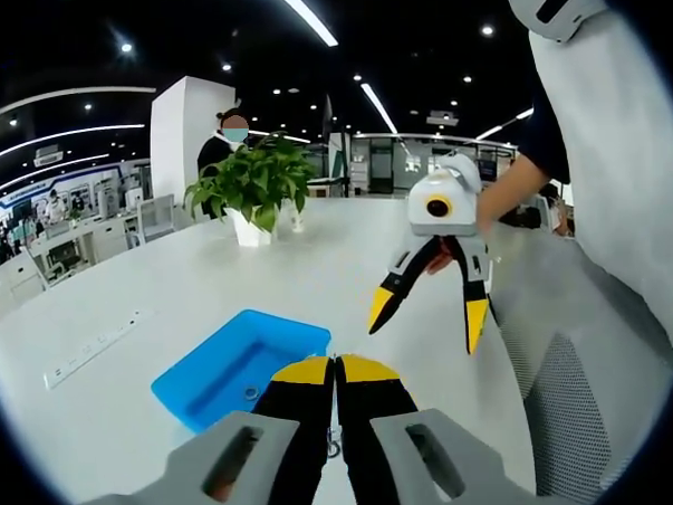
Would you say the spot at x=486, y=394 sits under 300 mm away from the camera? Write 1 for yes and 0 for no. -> 1
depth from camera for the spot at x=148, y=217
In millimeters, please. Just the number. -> 1873
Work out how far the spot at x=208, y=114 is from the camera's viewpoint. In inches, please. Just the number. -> 104.5
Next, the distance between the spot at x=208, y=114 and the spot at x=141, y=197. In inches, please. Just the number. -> 60.6
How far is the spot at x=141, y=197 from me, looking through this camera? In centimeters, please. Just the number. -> 239.6
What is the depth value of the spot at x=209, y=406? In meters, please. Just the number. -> 0.182
